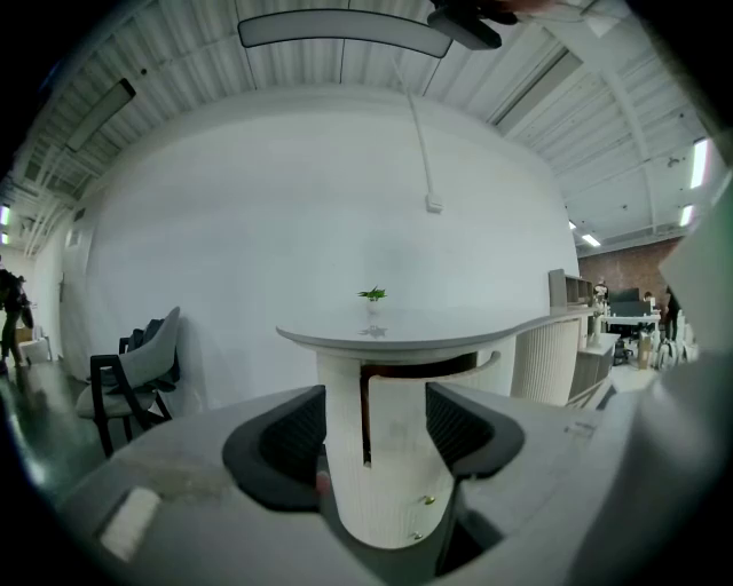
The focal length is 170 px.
Question: Check whether the distance from the camera to the spot at 450,245 exceeds 0.6 meters. Yes or no?
Answer: yes

Question: Order the spot at 459,252 and the spot at 293,191 by distance to the camera: which is closest? Use a full sentence.
Answer: Between the spot at 459,252 and the spot at 293,191, the one more in the foreground is the spot at 293,191.

Question: i need the depth for the spot at 360,218
Use a full sentence.
Answer: Relative to the camera, the spot at 360,218 sits at a depth of 0.775 meters.

